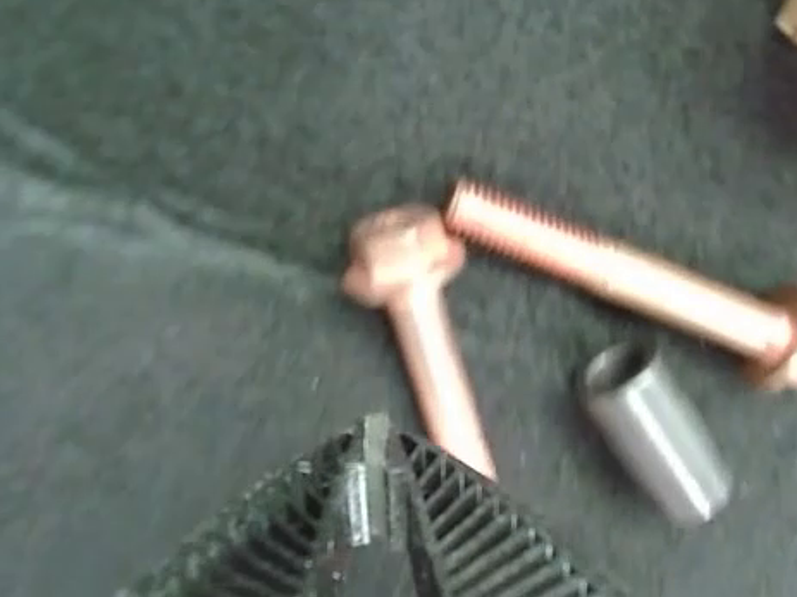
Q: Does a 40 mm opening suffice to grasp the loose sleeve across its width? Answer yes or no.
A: Yes.
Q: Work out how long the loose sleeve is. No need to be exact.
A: Approx. 34 mm.
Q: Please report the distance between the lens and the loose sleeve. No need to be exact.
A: Approx. 128 mm.
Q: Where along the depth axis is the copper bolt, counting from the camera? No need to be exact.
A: Approx. 123 mm.
